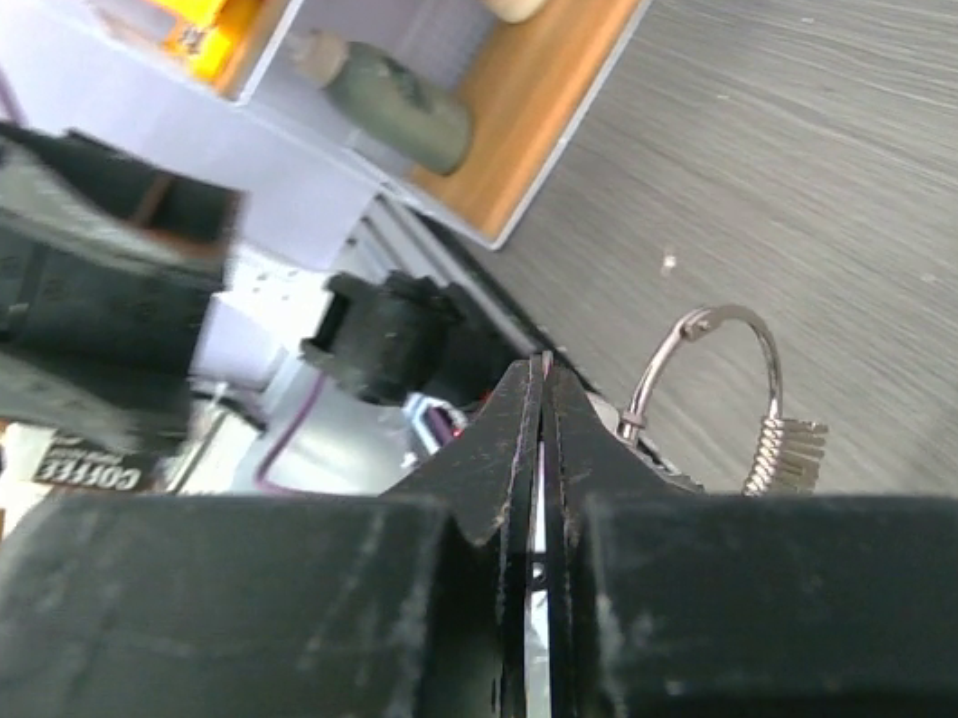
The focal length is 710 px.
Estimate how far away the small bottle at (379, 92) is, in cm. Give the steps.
True span ≈ 6.3 cm
Endpoints: (360, 125), (397, 63)
Apparent span = √((397 − 360)² + (125 − 63)²) = 72 px
Depth = focal length × true span / apparent span = 710 × 6.3 / 72 = 62.1 cm
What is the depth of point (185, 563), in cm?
3.3
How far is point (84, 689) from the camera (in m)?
0.03
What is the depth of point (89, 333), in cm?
21.8
